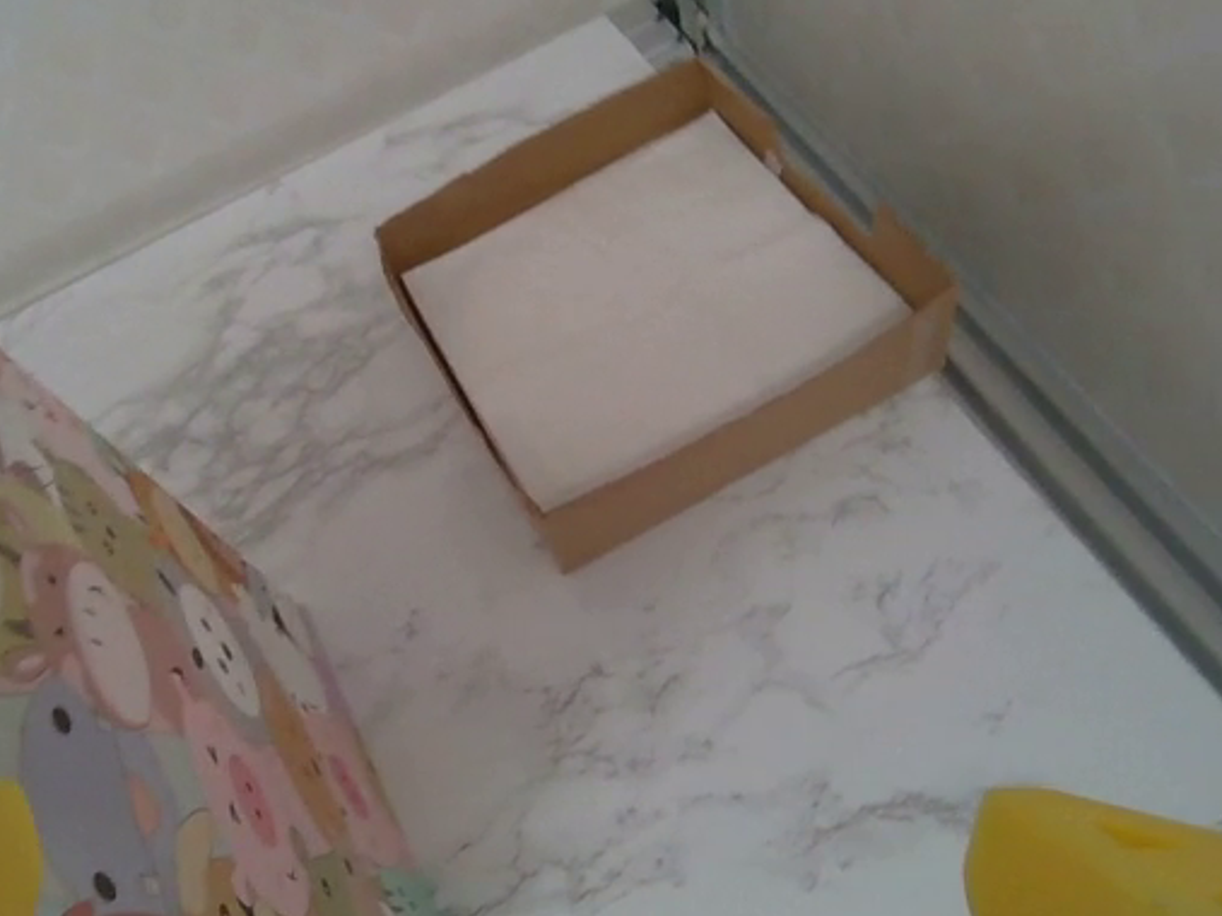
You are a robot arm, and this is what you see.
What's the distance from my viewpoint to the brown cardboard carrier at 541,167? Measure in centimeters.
From the look of it, the brown cardboard carrier at 541,167 is 52.2 cm from the camera.
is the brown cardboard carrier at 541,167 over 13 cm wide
Yep
